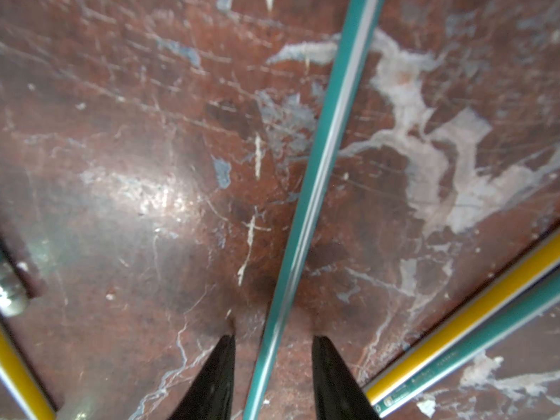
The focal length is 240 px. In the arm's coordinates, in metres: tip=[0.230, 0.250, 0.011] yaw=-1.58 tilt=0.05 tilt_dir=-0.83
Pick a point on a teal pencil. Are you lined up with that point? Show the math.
Teal pencil: at (311, 187)
Where the gripper would land: (274, 338)
Gap right in the picture ≈ 0.010 m
Gap up in the picture ≈ 0.061 m
Picture right, in the arm's axes = (cos(yaw), sin(yaw)) = (cos(-1.58), sin(-1.58)) = (-0.009, -1.000)
Picture up, in the arm's axes = (-sin(yaw), cos(yaw)) = (1.000, -0.009)
Move = gap right × picture right + gap up × picture up = 0.010 × (-0.009, -1.000) + 0.061 × (1.000, -0.009) = (0.061, -0.011) m
New position = tip + move = (0.230, 0.250) + (0.061, -0.011) = (0.291, 0.239) m
Length of the move = √(0.061² + (-0.011)²) = 0.062 m
Lined up (within 0.02 m)? 0.062 ≥ 0.02, so no
